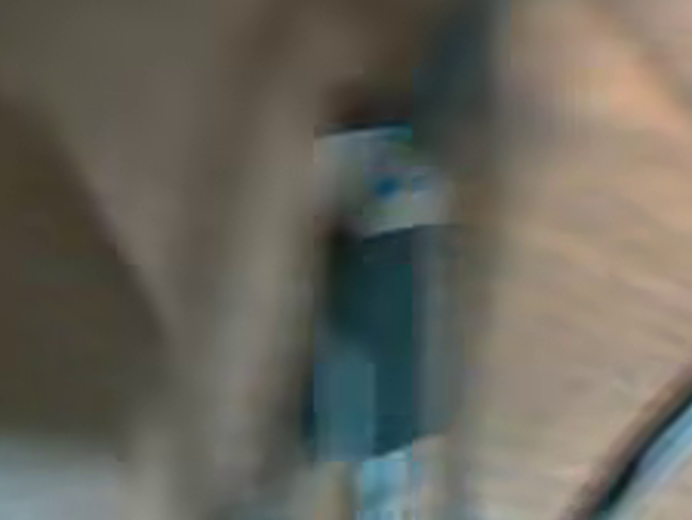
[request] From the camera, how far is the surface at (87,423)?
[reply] Depth: 4.2 in.
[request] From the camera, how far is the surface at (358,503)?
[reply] Depth: 5.2 in.
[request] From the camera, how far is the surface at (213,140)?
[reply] Depth: 4.1 in.
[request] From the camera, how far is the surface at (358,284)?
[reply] Depth: 4.7 in.
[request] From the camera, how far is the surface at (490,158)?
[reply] Depth: 4.9 in.
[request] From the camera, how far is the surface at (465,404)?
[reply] Depth: 5.4 in.
